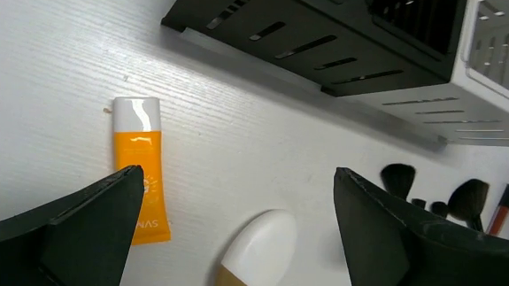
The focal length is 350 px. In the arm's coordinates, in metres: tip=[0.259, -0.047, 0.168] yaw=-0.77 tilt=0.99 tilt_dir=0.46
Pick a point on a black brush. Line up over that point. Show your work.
Black brush: pixel (466, 200)
Where the gripper would land: (163, 160)
Offset right in the image ≈ 0.389 m
Offset up in the image ≈ -0.060 m
Image right, in the arm's axes = (cos(yaw), sin(yaw)) = (cos(-0.77), sin(-0.77)) = (0.718, -0.696)
Image up, in the arm's axes = (-sin(yaw), cos(yaw)) = (0.696, 0.718)
Move = offset right × image right + offset up × image up = 0.389 × (0.718, -0.696) + (-0.060) × (0.696, 0.718) = (0.238, -0.314) m
Goal = tip + move = (0.259, -0.047) + (0.238, -0.314) = (0.497, -0.361) m
Distance to move = √(0.238² + (-0.314)²) = 0.394 m
Already lined up (within 0.02 m)? 0.394 ≥ 0.02, so no
